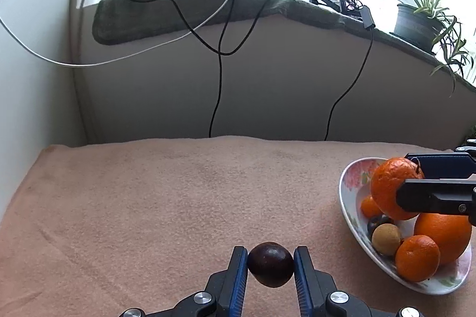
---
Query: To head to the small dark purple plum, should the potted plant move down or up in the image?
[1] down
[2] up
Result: 1
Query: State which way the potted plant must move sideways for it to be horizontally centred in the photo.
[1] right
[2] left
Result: 2
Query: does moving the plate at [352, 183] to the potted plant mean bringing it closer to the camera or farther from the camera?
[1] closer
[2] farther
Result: 2
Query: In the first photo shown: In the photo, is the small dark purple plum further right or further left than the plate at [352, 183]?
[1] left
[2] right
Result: 1
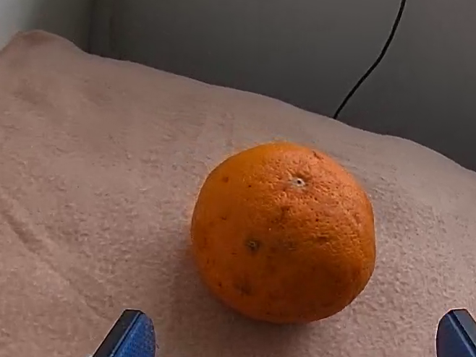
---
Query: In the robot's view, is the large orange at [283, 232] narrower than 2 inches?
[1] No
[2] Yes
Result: 1
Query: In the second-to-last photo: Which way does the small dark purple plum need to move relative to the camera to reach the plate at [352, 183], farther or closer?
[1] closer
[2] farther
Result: 2
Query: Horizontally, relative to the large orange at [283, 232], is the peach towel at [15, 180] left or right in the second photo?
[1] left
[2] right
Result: 1
